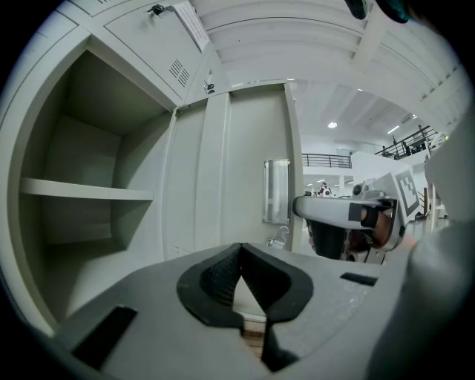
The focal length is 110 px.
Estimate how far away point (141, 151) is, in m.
0.269
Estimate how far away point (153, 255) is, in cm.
22.9
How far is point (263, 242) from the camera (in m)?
0.149
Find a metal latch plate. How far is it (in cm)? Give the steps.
Position in the image: (277, 191)
Endpoints: (275, 223), (276, 159)
Span in pixels = √((276 - 275)² + (223 - 159)²) = 64 px
True span ≈ 8.7 cm
Depth = focal length · true span / span in pixels = 110 · 8.7 / 64 = 15.0 cm
